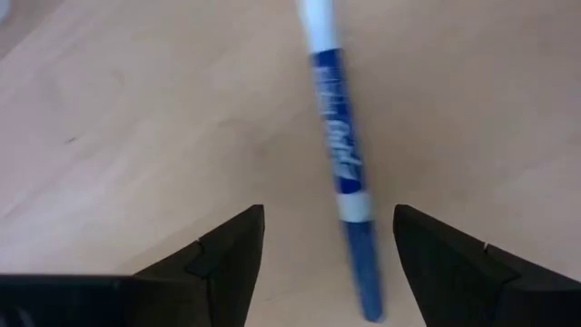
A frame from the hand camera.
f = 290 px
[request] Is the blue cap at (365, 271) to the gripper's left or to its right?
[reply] right
